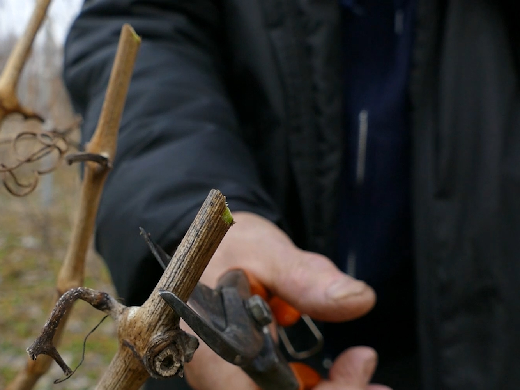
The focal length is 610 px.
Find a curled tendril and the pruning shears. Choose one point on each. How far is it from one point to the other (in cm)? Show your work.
Curled tendril: pixel (6, 170), depth ≈ 30.7 cm
Pruning shears: pixel (247, 329), depth ≈ 31.7 cm
Difference in the image plane ≈ 14.8 cm
Depth difference = 31.7 - 30.7 = 1.0 cm
Total distance = √(difference in the image plane² + depth difference²) = √(14.8² + 1.0²) = 14.8 cm
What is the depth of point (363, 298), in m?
0.380
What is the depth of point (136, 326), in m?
0.244
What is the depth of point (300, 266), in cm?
38.7
